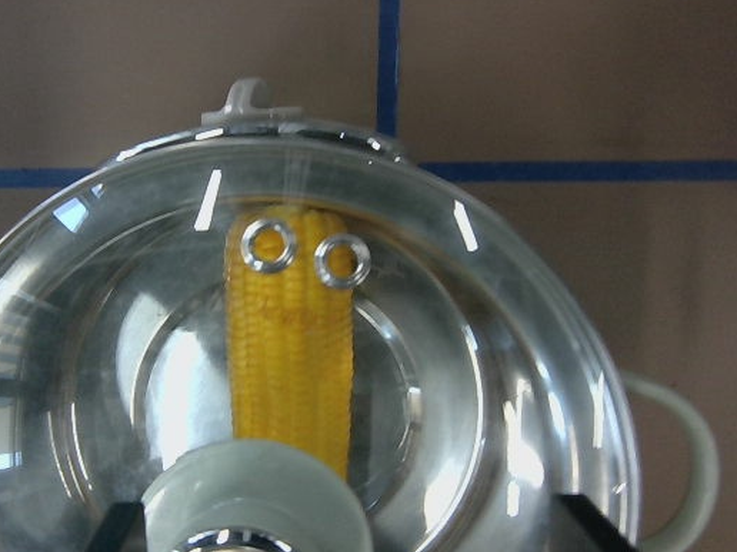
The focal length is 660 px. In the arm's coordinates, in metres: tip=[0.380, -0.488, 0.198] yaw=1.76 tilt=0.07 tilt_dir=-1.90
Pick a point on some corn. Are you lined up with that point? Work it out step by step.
Corn: pixel (287, 323)
Spot straight below the gripper: (342, 474)
Offset right in the picture ≈ -0.019 m
Offset up in the picture ≈ 0.032 m
Picture right, in the arm's axes = (cos(yaw), sin(yaw)) = (cos(1.76), sin(1.76)) = (-0.188, 0.982)
Picture up, in the arm's axes = (-sin(yaw), cos(yaw)) = (-0.982, -0.188)
Move = offset right × picture right + offset up × picture up = -0.019 × (-0.188, 0.982) + 0.032 × (-0.982, -0.188) = (-0.028, -0.025) m
Target = tip + move = (0.380, -0.488) + (-0.028, -0.025) = (0.352, -0.513) m
Length of the move = √((-0.028)² + (-0.025)²) = 0.038 m
Lined up (within 0.02 m)? 0.038 ≥ 0.02, so no
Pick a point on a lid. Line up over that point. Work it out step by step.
Lid: pixel (76, 365)
Spot straight below the gripper: (342, 474)
Offset right in the picture ≈ -0.109 m
Offset up in the picture ≈ 0.013 m
Picture right, in the arm's axes = (cos(yaw), sin(yaw)) = (cos(1.76), sin(1.76)) = (-0.188, 0.982)
Picture up, in the arm's axes = (-sin(yaw), cos(yaw)) = (-0.982, -0.188)
Move = offset right × picture right + offset up × picture up = -0.109 × (-0.188, 0.982) + 0.013 × (-0.982, -0.188) = (0.008, -0.109) m
Target = tip + move = (0.380, -0.488) + (0.008, -0.109) = (0.388, -0.597) m
Length of the move = √(0.008² + (-0.109)²) = 0.109 m
Lined up already (within 0.02 m)? 0.109 ≥ 0.02, so no
